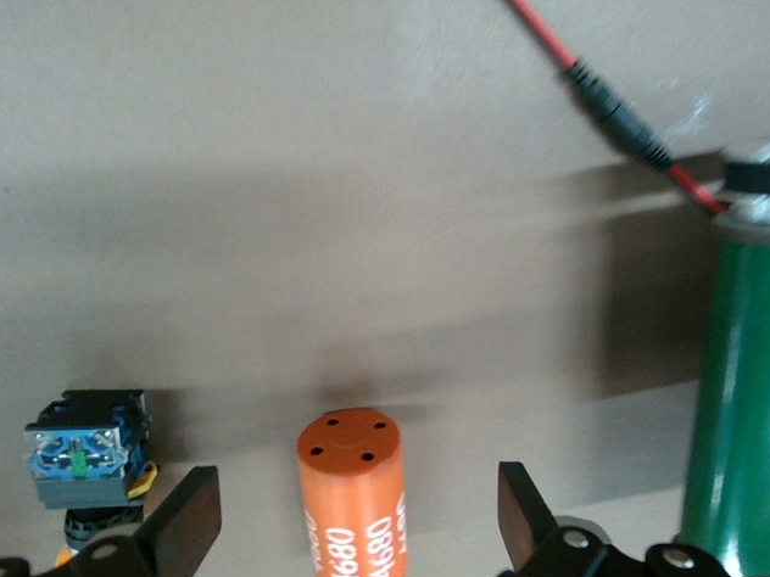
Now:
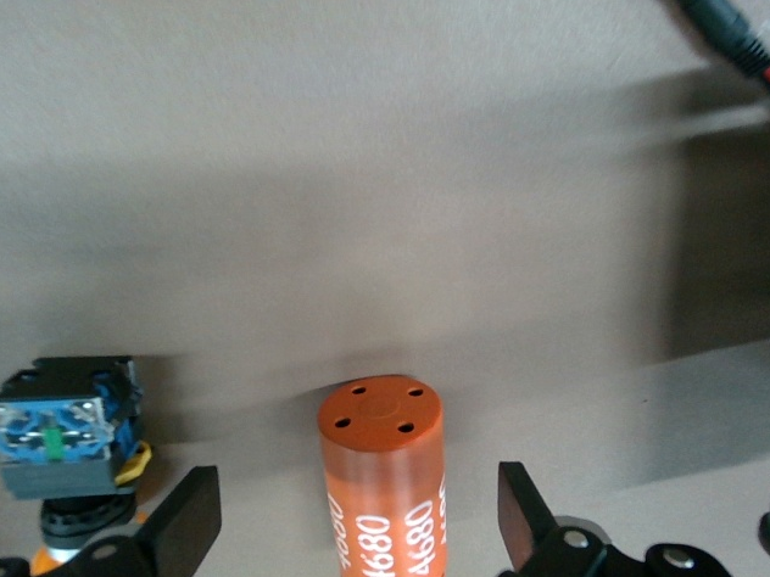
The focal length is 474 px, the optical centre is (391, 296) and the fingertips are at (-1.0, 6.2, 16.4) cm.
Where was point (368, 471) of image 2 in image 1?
[336, 492]
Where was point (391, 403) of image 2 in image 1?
[358, 434]
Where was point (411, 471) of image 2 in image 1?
[372, 493]
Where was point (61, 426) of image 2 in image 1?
[86, 450]
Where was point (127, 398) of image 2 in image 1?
[139, 426]
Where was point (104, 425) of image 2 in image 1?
[120, 449]
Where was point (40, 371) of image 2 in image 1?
[69, 403]
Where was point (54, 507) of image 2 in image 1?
[77, 515]
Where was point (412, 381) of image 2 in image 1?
[377, 414]
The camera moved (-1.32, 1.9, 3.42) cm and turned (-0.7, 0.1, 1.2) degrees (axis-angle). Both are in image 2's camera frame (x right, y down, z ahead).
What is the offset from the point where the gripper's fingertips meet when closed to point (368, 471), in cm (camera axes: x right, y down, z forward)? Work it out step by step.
In image 1: (336, 492)
Lens distortion: small
Corrected for the turn = (336, 492) rotated by (0.7, -0.1, -1.2) degrees = (339, 486)
Parallax in x = 339 - 368 = -29 px
Pixels from centre = 339 - 391 = -52 px
Depth = (focal length * move right - pixels from centre * move ahead) / parallax = (474 * (-1.32) - (-52) * 3.42) / (-29) = (-625.68 - (-177.84)) / (-29) = -447.84 / (-29) = 15.4 cm
Right of the camera = (x - centre x) * depth / focal length = (368 - 391) * 15.4 / 474 = -0.7 cm
Down from the camera = (y - centre y) * depth / focal length = (471 - 296) * 15.4 / 474 = 5.7 cm
Offset = (right, down, depth) - fingertips = (-0.7, 5.7, 15.4) - (-1.0, 6.2, 16.4) = (0.3, -0.5, -1.0) cm
If I closed now, would that point be between the fingertips? yes
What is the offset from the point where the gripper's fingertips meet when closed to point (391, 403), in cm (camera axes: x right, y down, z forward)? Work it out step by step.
In image 1: (358, 434)
Lens distortion: small
Corrected for the turn = (358, 434) rotated by (0.7, -0.1, -1.2) degrees = (360, 428)
Parallax in x = 360 - 391 = -31 px
Pixels from centre = 360 - 391 = -31 px
Depth = (focal length * move right - pixels from centre * move ahead) / parallax = (474 * (-1.32) - (-31) * 3.42) / (-31) = (-625.68 - (-106.02)) / (-31) = -519.66 / (-31) = 16.8 cm
Right of the camera = (x - centre x) * depth / focal length = (391 - 391) * 16.8 / 474 = 0.0 cm
Down from the camera = (y - centre y) * depth / focal length = (403 - 296) * 16.8 / 474 = 3.8 cm
Offset = (right, down, depth) - fingertips = (0.0, 3.8, 16.8) - (-1.0, 6.2, 16.4) = (1.0, -2.4, 0.4) cm
If I closed now, would that point be between the fingertips? no
